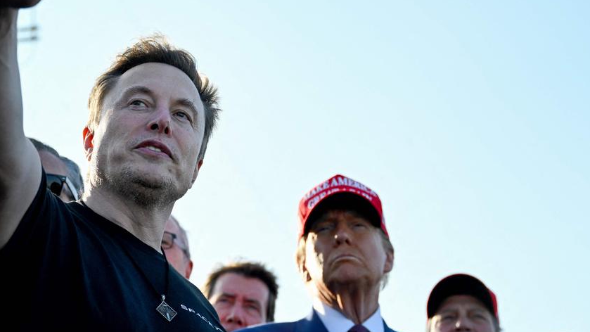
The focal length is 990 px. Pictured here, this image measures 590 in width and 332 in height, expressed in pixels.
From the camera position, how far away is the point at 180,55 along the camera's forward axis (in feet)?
11.4

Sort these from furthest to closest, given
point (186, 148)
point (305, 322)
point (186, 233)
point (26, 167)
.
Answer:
point (186, 233), point (305, 322), point (186, 148), point (26, 167)

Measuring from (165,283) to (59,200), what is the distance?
1.34ft

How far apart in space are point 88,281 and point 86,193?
0.66 metres

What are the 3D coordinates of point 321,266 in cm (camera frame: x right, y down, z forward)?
(13, 48, 479)

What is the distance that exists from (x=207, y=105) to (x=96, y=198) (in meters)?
0.75

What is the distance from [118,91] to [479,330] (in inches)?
127

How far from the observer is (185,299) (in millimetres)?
2890

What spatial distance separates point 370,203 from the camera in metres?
4.93

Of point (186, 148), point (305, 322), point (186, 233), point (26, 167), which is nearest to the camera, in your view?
point (26, 167)

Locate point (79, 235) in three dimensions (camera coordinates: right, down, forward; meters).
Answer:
(-0.56, 0.18, 2.59)

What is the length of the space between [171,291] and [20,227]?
0.66 meters

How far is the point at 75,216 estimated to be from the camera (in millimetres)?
2743

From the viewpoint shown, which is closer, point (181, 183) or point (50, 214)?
point (50, 214)

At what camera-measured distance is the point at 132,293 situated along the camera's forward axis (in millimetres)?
2626

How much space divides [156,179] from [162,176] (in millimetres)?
22

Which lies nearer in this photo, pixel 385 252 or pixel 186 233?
pixel 385 252

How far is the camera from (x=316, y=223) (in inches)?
195

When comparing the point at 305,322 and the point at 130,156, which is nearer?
the point at 130,156

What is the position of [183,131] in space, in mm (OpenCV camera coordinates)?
(-358, -112, 3189)

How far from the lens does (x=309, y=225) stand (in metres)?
4.96

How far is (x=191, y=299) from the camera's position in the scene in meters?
2.94

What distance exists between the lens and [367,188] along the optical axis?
16.4ft
